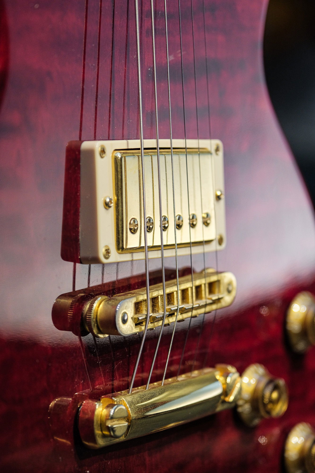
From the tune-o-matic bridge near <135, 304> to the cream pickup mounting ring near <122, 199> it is 1.5 inches.
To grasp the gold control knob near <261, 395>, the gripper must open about 1.0 inches.
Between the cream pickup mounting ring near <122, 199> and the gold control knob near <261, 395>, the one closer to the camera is the cream pickup mounting ring.
